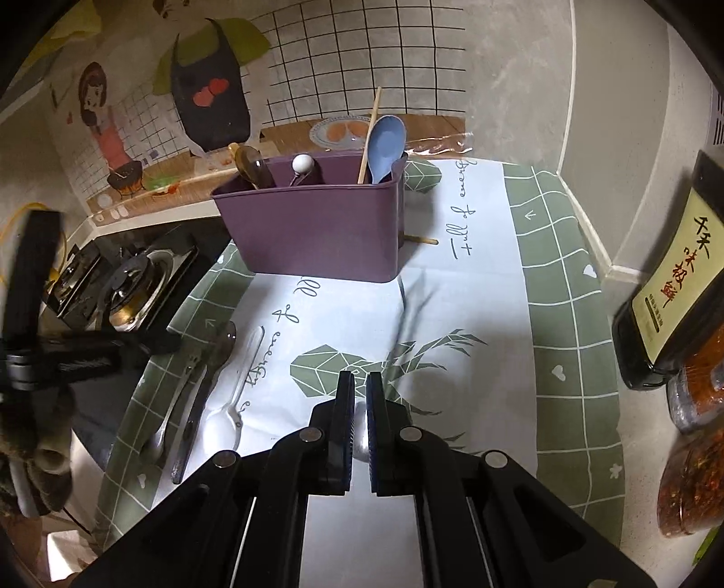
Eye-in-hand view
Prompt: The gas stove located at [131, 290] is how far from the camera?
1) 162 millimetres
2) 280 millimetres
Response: 2) 280 millimetres

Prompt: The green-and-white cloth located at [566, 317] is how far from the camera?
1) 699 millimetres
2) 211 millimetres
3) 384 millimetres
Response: 2) 211 millimetres

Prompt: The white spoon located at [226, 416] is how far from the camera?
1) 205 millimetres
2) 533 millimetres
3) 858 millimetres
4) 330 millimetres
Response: 1) 205 millimetres

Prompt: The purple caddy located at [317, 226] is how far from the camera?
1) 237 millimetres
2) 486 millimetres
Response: 1) 237 millimetres

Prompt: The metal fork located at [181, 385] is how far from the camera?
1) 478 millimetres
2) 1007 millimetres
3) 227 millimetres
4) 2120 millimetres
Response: 3) 227 millimetres

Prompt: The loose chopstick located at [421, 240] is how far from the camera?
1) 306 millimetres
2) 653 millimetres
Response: 1) 306 millimetres

